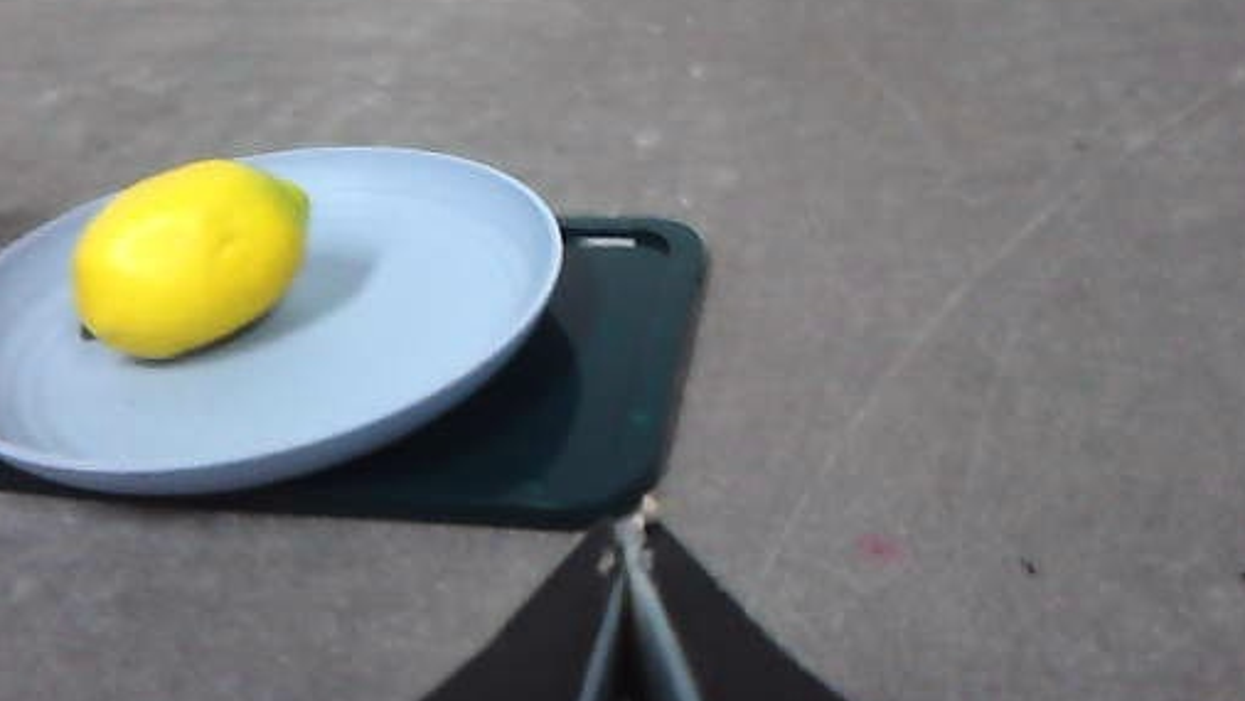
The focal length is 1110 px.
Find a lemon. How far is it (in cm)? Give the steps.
Position in the image: (195, 249)
Opposite edges: (76, 301), (307, 209)
Apparent size = √((307 - 76)² + (301 - 209)²) = 249 px
Real size ≈ 7.5 cm
Distance = focal length · real size / apparent size = 1110 · 7.5 / 249 = 33.4 cm
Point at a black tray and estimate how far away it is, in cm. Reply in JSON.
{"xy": [554, 446], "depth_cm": 32.5}
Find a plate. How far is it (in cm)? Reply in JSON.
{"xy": [429, 274], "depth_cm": 40.1}
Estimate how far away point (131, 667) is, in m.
0.276
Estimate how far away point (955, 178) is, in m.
0.455
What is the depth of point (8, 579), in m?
0.303
